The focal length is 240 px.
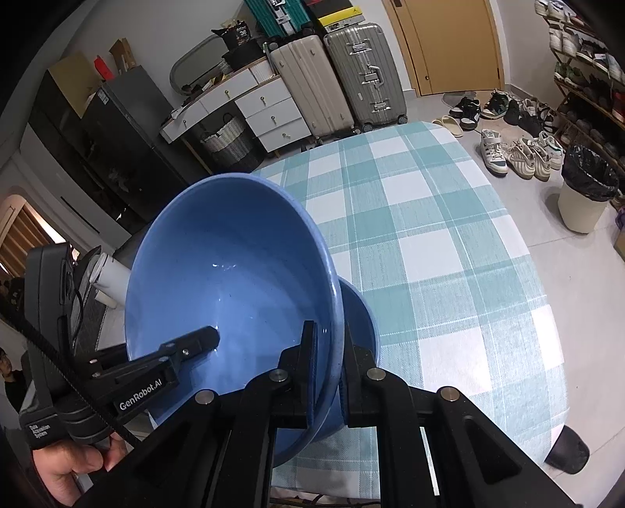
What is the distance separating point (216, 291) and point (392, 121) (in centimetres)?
161.6

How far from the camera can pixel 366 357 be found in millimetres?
90

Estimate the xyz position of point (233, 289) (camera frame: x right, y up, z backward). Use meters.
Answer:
(-0.075, -0.016, -0.190)

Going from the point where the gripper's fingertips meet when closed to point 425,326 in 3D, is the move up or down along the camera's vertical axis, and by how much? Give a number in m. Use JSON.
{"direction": "down", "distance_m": 0.030}

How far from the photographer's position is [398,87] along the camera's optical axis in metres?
1.108

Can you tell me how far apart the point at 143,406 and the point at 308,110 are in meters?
1.631

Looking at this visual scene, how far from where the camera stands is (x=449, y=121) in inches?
44.27

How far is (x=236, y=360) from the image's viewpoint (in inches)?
6.96

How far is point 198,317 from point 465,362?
0.275 meters

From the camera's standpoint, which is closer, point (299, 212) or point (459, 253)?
point (299, 212)

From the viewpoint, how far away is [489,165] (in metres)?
0.861

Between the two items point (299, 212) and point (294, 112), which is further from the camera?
point (294, 112)

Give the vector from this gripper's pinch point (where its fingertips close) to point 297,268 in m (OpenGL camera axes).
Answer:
(-0.020, 0.038, -0.040)

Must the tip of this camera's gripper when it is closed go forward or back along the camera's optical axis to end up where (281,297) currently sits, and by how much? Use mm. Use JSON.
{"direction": "forward", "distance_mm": 49}

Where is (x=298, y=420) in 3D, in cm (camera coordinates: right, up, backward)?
(-0.8, -4.7, -6.5)

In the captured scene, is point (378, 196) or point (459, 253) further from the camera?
point (378, 196)

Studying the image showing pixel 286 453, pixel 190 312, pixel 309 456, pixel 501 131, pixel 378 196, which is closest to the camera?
pixel 286 453

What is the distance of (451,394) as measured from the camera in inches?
2.55

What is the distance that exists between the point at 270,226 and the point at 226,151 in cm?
173.1

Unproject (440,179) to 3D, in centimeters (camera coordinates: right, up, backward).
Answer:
(20.7, 16.3, -37.0)

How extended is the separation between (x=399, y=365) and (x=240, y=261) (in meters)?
0.203

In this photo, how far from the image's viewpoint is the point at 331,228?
0.403 meters

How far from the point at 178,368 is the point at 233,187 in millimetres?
128

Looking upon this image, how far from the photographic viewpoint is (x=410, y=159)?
42.5 centimetres

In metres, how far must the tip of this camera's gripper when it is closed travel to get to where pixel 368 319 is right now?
0.077

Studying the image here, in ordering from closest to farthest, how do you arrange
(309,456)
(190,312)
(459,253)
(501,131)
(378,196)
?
(190,312), (309,456), (459,253), (378,196), (501,131)

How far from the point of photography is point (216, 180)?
0.141m
